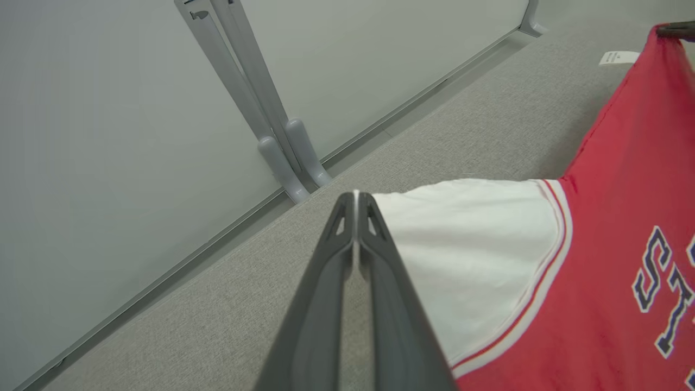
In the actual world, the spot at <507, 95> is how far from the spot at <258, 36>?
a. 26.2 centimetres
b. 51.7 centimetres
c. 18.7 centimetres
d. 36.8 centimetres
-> d
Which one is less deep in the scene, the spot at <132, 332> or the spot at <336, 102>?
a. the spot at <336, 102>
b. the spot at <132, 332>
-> b
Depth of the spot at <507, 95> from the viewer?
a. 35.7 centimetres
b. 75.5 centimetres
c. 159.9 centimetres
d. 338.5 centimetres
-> a
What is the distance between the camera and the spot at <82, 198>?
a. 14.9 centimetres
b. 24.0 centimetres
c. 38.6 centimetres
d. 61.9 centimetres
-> c
